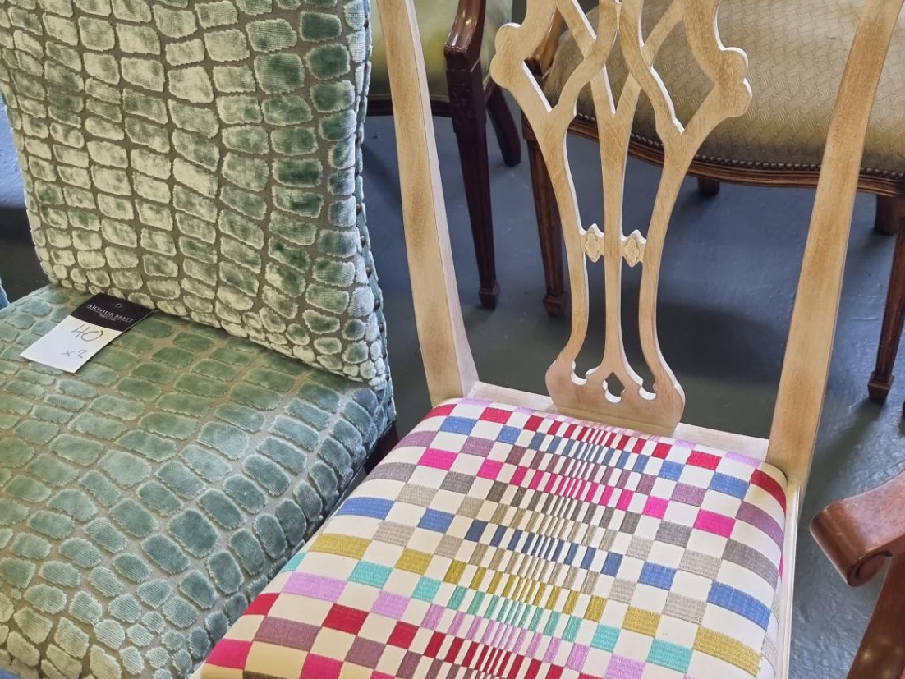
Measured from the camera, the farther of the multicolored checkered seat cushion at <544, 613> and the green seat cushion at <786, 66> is the green seat cushion.
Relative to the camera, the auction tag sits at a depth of 1.6 metres.
